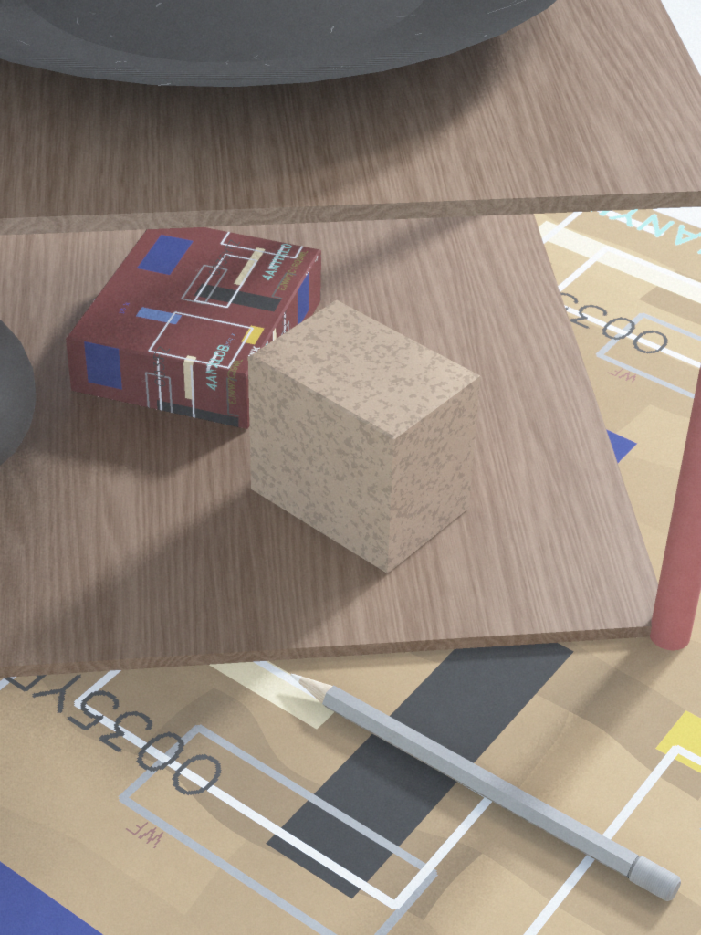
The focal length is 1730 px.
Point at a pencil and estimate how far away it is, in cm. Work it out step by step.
Pixel: (497, 790)
Edges: (292, 673), (677, 891)
Apparent size = √((677 - 292)² + (891 - 673)²) = 442 px
Actual size ≈ 14.1 cm
Depth = focal length · actual size / apparent size = 1730 · 14.1 / 442 = 55.2 cm
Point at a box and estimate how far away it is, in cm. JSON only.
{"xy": [361, 433], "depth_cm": 56.8}
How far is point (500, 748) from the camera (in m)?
0.548
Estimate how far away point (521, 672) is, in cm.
57.3
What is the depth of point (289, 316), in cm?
67.9
